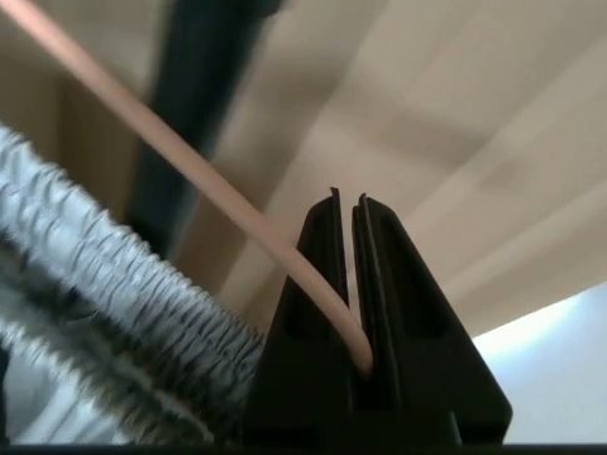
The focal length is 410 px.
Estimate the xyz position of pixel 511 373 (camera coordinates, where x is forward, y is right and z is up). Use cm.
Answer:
(83.1, 42.9, -30.1)

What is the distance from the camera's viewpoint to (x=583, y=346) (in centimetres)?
70.9

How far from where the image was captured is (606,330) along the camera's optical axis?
67.8 cm

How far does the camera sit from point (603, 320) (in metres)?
0.68

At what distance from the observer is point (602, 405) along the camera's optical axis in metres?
0.67

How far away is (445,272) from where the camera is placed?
0.69 meters

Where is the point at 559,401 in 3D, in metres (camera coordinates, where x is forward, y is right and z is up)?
(0.736, 0.471, -0.320)

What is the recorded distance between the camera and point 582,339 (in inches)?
28.07

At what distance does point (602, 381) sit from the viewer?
67.6 cm

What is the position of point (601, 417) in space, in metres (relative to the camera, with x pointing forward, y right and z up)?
(0.668, 0.500, -0.320)

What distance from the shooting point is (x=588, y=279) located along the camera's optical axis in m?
0.69

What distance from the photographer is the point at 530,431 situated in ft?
2.56
